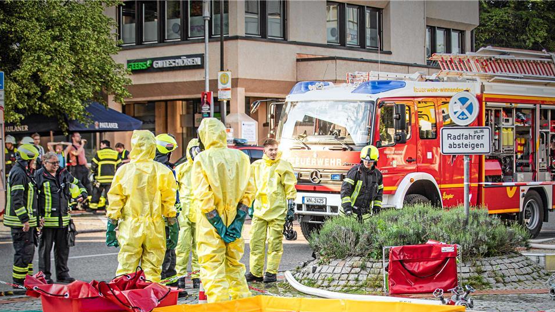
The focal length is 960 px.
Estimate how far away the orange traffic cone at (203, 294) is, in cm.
993.0
